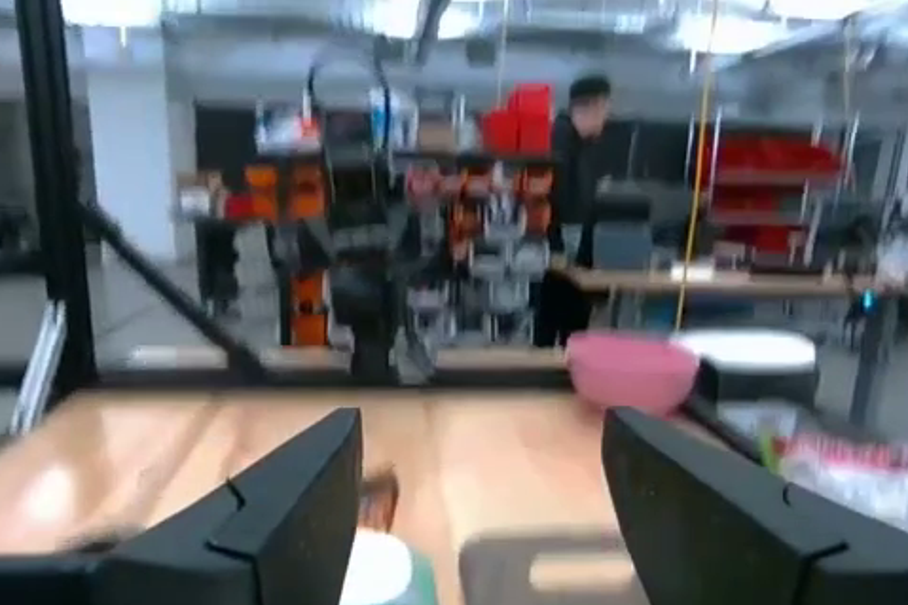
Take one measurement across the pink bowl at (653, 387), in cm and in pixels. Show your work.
True size ≈ 13.4 cm
Edges: (568, 362), (692, 382)
Size in pixels = √((692 - 568)² + (382 - 362)²) = 126 px
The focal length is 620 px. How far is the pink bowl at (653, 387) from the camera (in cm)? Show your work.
Depth = focal length × true size / size in pixels = 620 × 13.4 / 126 = 65.9 cm
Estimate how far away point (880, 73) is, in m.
4.78
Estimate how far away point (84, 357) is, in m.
0.74
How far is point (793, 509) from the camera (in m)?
0.07
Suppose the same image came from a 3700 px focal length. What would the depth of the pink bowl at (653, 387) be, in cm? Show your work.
Depth = focal length × true size / size in pixels = 3700 × 13.4 / 126 = 393.5 cm
